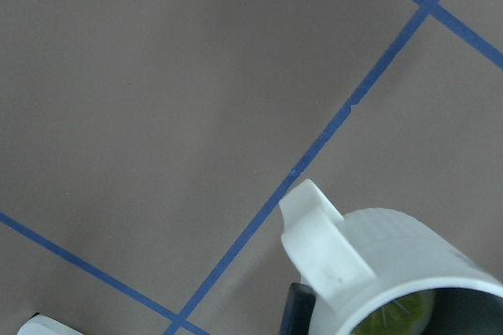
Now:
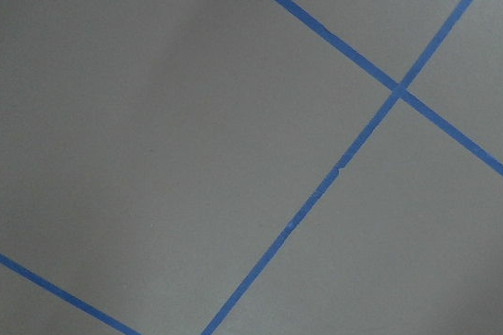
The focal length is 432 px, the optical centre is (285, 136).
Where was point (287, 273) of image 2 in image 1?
hidden
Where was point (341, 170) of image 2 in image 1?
[353, 107]
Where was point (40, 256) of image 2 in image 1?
[17, 202]
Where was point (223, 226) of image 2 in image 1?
[215, 173]
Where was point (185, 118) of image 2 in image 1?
[164, 43]
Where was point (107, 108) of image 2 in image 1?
[74, 31]
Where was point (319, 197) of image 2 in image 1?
[328, 140]
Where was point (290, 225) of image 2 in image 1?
[293, 172]
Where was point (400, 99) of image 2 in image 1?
[430, 15]
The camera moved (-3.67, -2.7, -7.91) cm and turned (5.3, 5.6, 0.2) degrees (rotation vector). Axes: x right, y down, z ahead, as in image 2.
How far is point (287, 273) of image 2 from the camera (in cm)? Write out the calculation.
Same point in image 1: hidden, so can't triangulate
Depth by eye ≈ 48.5 cm
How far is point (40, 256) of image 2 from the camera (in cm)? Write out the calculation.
Same point in image 1: (17, 202)
Lens distortion: small
With the camera's turn undone = (17, 202) rotated by (-5.3, -5.6, -0.2) degrees = (-51, 251)
Parallax in x = -51 − 40 = -91 px
Pixels from centre = -51 − 285 = -336 px
Depth = (focal length × move right − pixels from centre × move ahead) / parallax = (432 × (-3.67) − (-336) × (-7.91)) / (-91) = (-1585.44 − 2657.76) / (-91) = -4243.2 / (-91) = 46.6 cm
